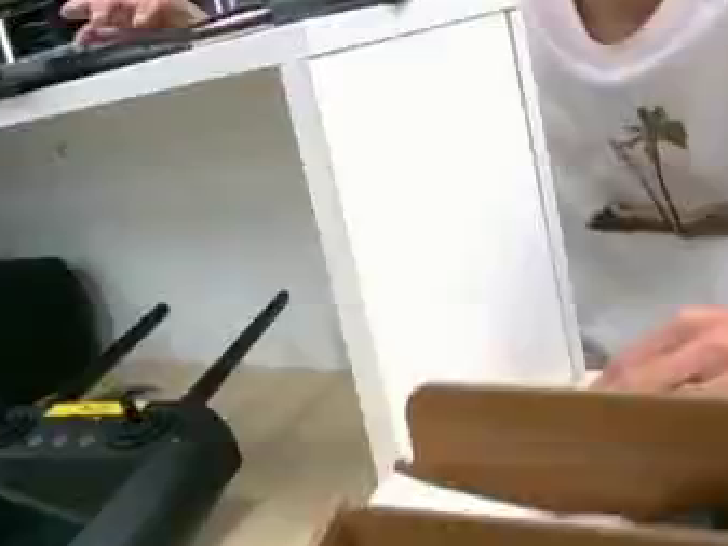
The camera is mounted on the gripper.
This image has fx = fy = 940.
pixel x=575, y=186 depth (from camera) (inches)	34.0
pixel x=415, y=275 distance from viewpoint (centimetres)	47.4
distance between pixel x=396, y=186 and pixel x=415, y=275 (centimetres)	4.7
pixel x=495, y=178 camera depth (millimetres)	531
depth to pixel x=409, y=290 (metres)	0.470
